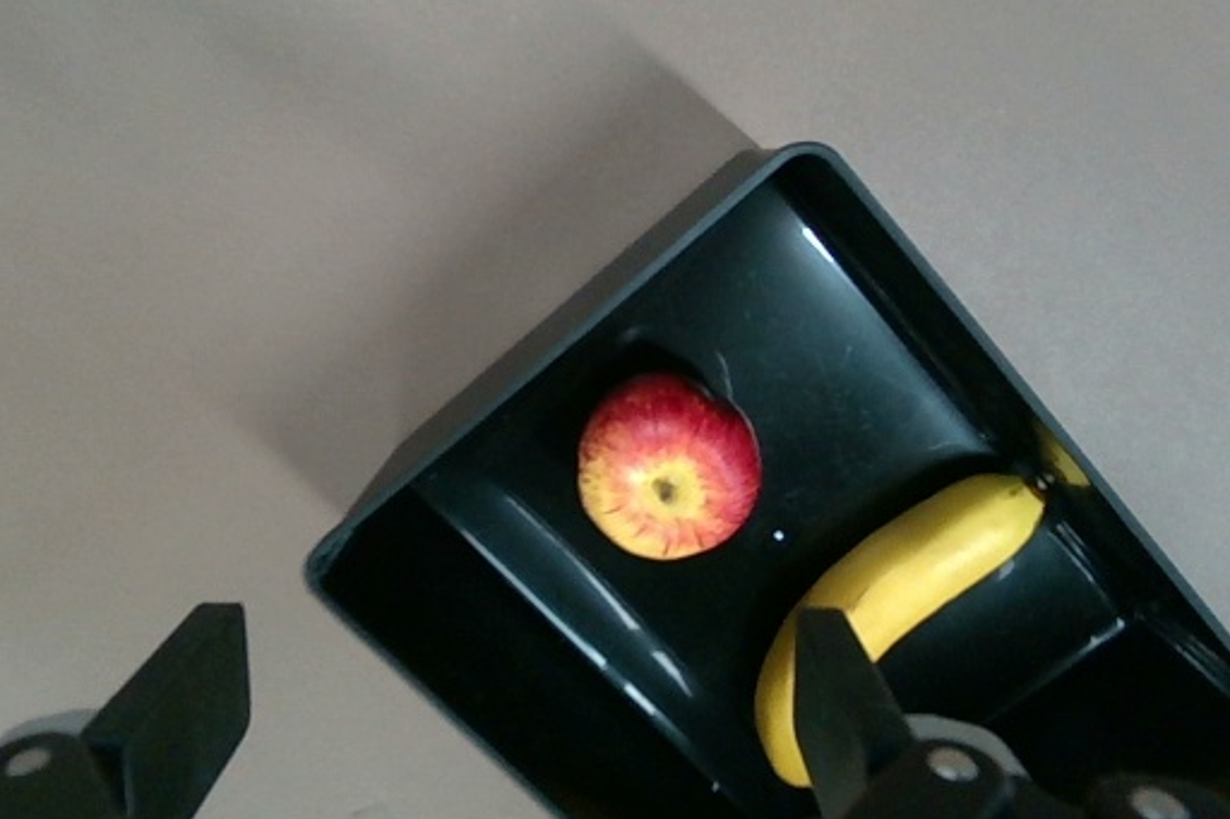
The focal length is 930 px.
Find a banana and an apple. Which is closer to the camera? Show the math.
Banana: at (969, 529), depth ≈ 40.3 cm
Apple: at (671, 474), depth ≈ 36.5 cm
Comparison: 36.5 < 40.3
Closer to the camera: apple
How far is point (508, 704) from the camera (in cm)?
38.8
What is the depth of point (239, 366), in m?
0.427
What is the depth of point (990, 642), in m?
0.454
